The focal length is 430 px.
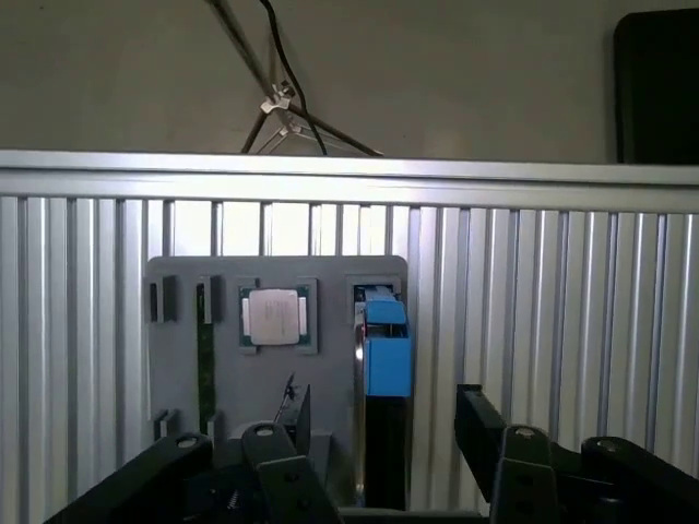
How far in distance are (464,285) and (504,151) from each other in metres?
0.92

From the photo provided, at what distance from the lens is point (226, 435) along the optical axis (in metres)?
0.34

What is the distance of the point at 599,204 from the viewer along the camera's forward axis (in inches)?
13.66

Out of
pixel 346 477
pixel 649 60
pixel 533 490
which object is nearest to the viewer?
pixel 533 490

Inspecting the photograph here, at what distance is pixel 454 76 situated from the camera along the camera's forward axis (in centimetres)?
115.7

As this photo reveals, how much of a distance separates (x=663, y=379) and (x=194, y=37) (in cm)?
128.1

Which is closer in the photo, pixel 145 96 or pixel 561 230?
pixel 561 230

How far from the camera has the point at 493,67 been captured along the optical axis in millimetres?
1159

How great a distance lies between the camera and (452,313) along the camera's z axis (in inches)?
13.65

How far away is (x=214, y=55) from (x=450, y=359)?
1.14 m

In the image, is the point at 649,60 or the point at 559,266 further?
the point at 649,60

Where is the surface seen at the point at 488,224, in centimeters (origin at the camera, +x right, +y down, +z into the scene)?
(11.3, -3.5, 34.9)

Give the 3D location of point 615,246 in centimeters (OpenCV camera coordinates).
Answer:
(21.7, -1.8, 34.9)

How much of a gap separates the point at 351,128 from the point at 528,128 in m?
0.47

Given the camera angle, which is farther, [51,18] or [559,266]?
[51,18]

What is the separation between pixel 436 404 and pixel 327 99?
0.99 m

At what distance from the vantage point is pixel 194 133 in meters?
1.16

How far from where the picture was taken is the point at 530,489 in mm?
82

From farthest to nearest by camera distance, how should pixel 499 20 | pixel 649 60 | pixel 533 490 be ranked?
pixel 499 20
pixel 649 60
pixel 533 490

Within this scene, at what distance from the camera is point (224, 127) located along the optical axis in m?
1.16

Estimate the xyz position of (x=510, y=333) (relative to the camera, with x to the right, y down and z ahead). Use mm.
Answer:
(131, 53, 349)

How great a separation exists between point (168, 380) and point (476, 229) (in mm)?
273

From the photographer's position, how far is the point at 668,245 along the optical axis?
1.138 feet
